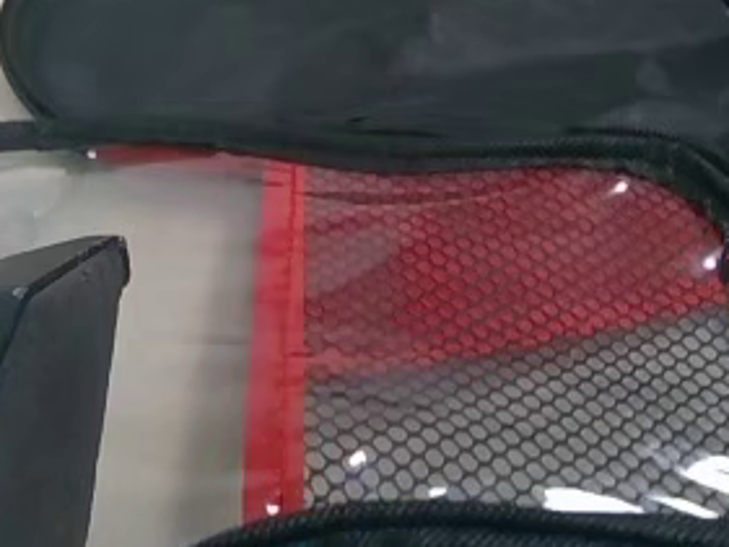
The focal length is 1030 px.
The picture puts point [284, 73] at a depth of 31.6 cm.
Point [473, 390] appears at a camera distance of 21.5 cm.
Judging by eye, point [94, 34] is 34.8 cm from the camera.
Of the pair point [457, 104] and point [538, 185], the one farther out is point [457, 104].
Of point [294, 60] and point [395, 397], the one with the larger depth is point [294, 60].
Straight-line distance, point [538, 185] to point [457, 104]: 5.1 cm.
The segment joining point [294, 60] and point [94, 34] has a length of 7.8 cm.
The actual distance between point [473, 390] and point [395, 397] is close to 1.6 cm.
